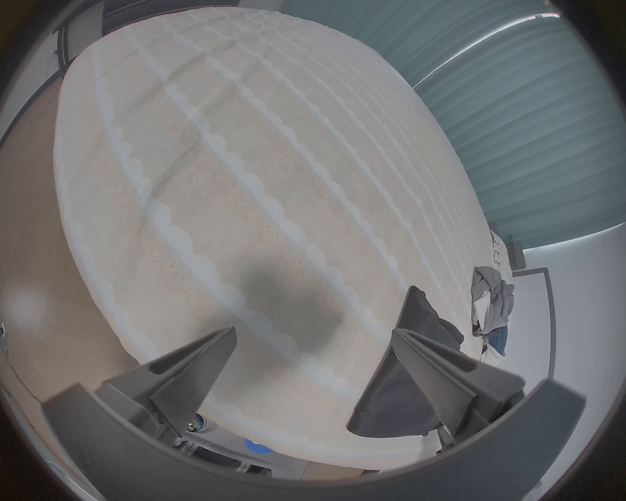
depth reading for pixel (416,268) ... 0.24 m
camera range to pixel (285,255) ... 0.14 m
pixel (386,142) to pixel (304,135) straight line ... 0.19 m
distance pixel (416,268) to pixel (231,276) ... 0.25 m
